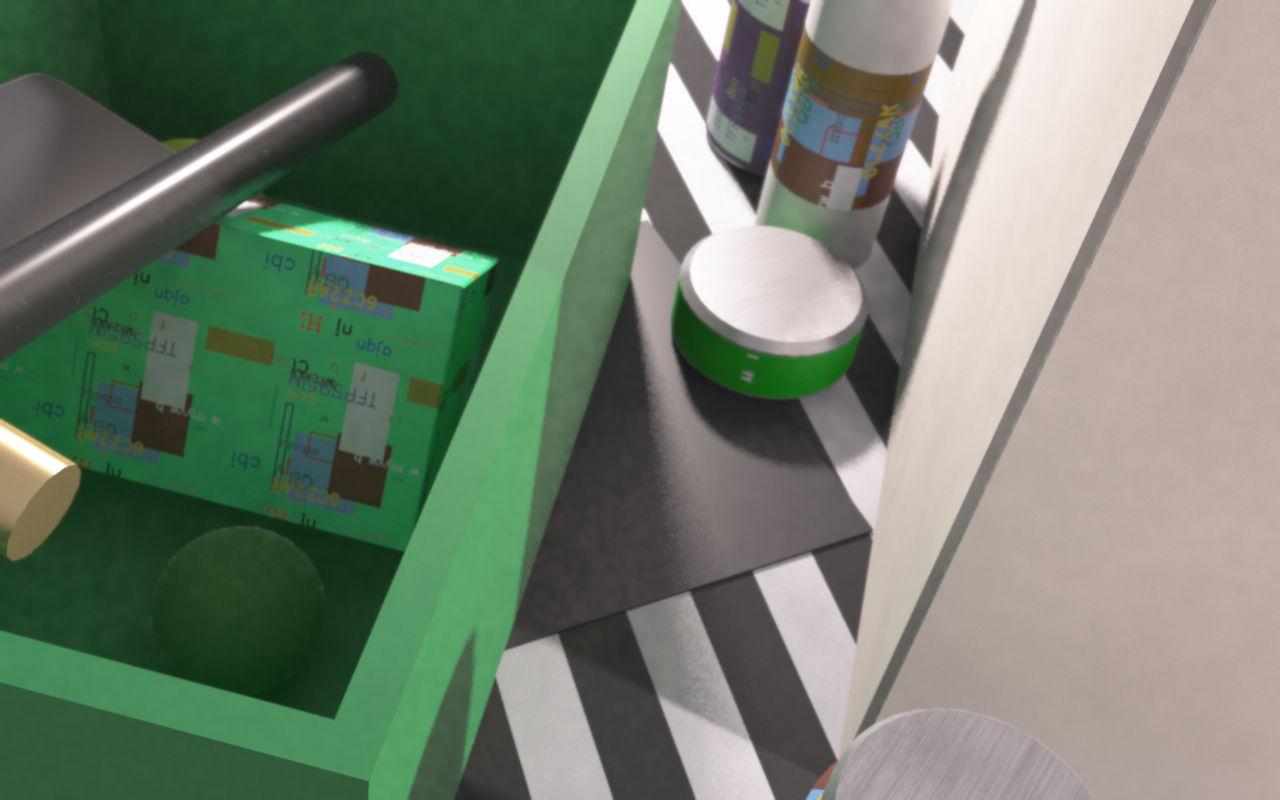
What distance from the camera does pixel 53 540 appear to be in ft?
1.803

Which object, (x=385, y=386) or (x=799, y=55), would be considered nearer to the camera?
(x=385, y=386)

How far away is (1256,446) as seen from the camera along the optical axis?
0.383 meters

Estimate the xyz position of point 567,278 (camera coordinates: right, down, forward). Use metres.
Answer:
(-0.022, -0.036, 0.448)

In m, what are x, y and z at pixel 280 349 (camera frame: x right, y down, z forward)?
(-0.124, -0.017, 0.517)

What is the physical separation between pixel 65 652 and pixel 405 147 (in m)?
0.378

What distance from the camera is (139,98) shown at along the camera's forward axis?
67.9cm

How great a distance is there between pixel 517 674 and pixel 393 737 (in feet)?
0.688

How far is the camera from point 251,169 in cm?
49.7

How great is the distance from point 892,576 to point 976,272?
4.35 inches

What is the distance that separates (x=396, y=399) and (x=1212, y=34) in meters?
0.299

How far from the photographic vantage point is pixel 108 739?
0.328 metres

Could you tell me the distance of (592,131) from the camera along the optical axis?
0.491 m

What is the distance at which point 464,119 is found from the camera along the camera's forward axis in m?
0.649

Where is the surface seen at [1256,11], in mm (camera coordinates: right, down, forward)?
(126, -79, 306)

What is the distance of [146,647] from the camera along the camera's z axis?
0.524 m

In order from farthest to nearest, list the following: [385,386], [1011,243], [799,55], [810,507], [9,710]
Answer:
[799,55]
[810,507]
[385,386]
[1011,243]
[9,710]

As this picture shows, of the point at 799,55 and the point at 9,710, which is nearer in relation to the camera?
the point at 9,710

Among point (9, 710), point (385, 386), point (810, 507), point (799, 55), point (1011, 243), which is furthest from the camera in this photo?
point (799, 55)

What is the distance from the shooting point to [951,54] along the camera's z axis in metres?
0.890

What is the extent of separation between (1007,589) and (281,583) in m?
0.230

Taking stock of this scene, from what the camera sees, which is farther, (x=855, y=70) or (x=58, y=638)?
(x=855, y=70)

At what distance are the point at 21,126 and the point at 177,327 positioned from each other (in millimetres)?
83
